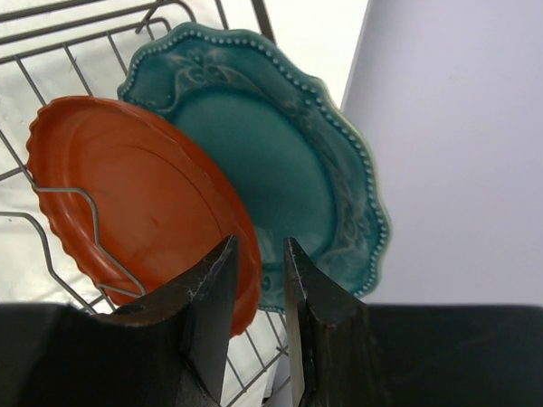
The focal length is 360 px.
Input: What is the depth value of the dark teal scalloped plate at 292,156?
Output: 19.9 cm
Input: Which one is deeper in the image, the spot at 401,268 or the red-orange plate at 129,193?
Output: the spot at 401,268
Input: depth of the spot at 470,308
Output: 3.4 cm
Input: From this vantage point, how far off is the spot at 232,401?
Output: 38.5 cm
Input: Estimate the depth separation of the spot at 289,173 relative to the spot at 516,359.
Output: 17.6 cm
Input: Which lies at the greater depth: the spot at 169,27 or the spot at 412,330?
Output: the spot at 169,27
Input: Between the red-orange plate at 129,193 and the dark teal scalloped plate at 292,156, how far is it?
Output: 10.1 cm
